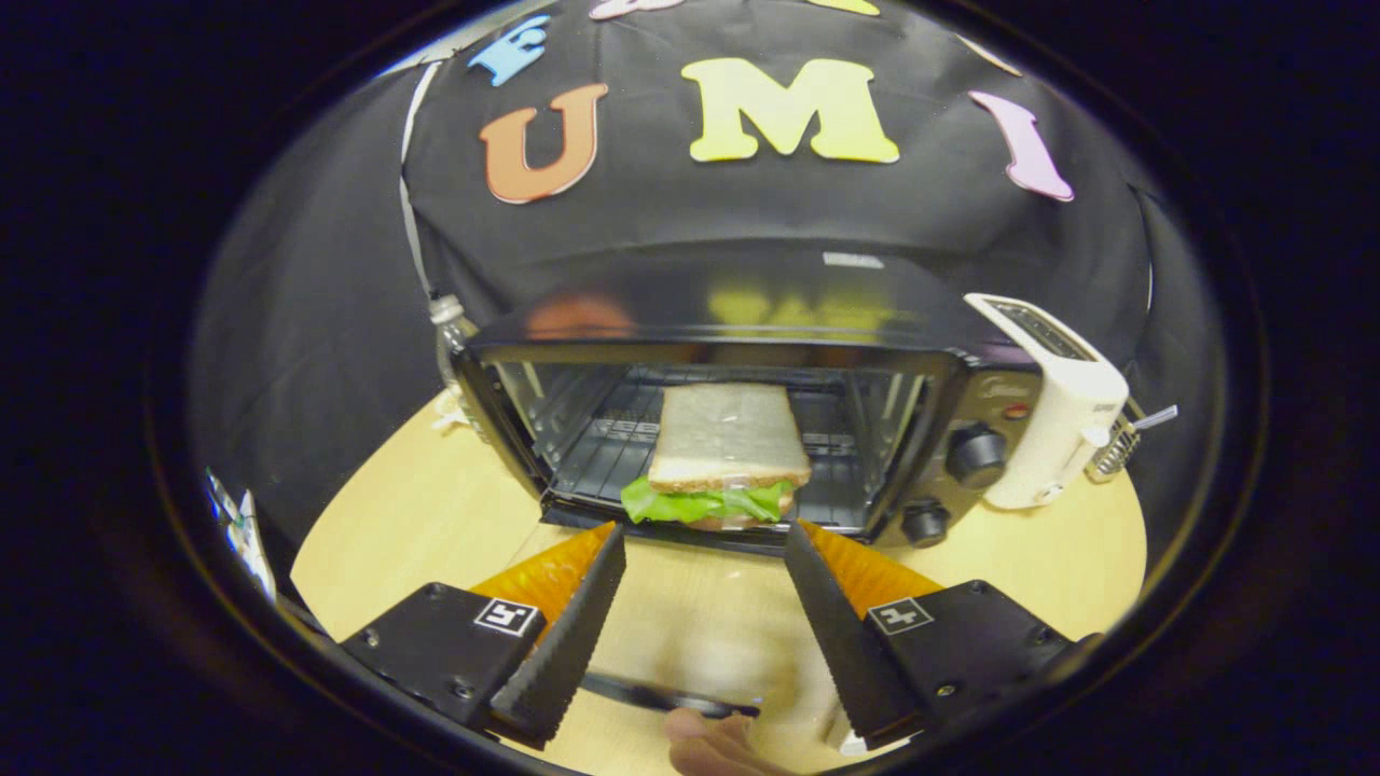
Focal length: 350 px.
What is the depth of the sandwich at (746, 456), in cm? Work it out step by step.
True size: about 11.3 cm
Opposite edges: (652, 456), (806, 456)
Size in the image = 806 - 652 = 154 px
Distance = focal length * true size / size in the image = 350 * 11.3 / 154 = 25.7 cm
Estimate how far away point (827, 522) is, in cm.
22.0
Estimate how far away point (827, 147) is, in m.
0.379
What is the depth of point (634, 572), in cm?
23.5
